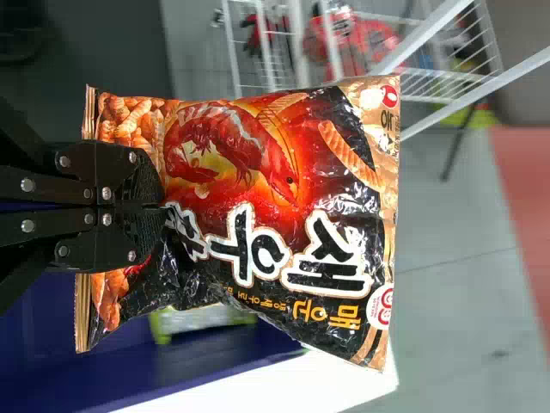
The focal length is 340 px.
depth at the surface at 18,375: 33.0cm.
